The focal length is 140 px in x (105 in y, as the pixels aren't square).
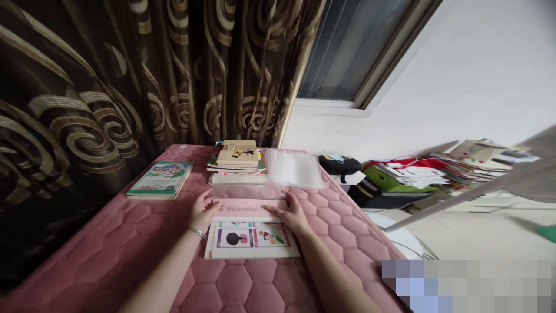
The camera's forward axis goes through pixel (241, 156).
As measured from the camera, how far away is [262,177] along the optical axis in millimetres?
535

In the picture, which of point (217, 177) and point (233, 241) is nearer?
point (233, 241)

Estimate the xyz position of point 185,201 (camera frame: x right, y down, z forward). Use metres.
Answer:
(-0.182, 0.195, 0.443)

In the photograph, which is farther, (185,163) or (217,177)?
(185,163)

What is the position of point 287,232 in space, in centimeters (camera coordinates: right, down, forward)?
(12.0, 26.3, 35.6)

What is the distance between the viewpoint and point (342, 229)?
0.38 m

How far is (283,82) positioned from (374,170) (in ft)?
3.99

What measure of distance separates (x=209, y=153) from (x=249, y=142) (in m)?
0.23

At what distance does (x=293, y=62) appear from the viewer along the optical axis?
51.9 cm

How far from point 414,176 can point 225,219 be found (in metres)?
1.46

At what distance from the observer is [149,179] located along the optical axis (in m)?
0.49

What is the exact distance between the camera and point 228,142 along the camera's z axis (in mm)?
618

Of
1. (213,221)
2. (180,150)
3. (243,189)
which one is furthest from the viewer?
(180,150)

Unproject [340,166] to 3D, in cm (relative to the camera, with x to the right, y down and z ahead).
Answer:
(66.5, 9.0, 92.1)

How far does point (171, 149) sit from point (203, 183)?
37.8cm

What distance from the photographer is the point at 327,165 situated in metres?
0.92

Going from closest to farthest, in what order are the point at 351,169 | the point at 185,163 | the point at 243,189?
the point at 243,189, the point at 185,163, the point at 351,169

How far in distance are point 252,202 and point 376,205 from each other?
4.536 ft

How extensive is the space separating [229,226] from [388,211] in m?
1.47

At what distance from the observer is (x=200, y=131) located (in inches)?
30.48

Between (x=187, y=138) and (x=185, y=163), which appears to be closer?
(x=185, y=163)

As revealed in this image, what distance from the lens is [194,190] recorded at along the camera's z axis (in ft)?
1.60

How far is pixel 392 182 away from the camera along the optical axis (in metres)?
1.03
